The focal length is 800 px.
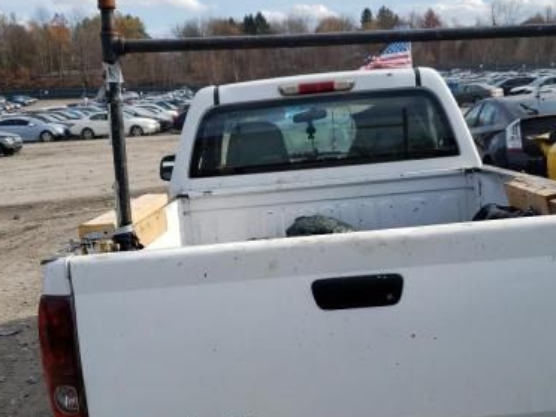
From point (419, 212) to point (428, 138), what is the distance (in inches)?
21.1

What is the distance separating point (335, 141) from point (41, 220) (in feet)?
33.9

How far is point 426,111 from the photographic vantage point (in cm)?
510

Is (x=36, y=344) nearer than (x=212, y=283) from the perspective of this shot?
No

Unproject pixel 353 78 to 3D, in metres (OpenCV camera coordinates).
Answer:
(0.47, -0.80, 5.00)

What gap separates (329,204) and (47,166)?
23739mm

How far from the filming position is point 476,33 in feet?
10.9

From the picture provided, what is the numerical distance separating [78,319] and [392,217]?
2.62 meters

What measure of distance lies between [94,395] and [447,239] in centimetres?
124

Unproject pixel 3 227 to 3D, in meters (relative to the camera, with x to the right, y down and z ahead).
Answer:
(-4.70, 0.34, 13.81)

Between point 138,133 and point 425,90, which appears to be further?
point 138,133

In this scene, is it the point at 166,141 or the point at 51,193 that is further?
the point at 166,141

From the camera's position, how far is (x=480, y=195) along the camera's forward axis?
15.5 ft

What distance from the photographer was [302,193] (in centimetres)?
484

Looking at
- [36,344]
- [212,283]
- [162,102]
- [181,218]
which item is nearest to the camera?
[212,283]

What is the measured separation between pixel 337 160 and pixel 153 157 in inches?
923

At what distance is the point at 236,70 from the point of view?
48.2 ft

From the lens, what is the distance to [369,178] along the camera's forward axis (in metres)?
4.88

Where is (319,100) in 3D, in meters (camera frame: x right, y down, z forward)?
(0.26, -0.67, 5.06)

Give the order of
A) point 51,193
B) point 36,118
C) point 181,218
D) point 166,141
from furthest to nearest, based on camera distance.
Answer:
point 36,118
point 166,141
point 51,193
point 181,218

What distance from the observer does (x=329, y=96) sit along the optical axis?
16.5ft

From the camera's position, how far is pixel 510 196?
408cm

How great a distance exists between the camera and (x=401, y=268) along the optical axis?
253 centimetres
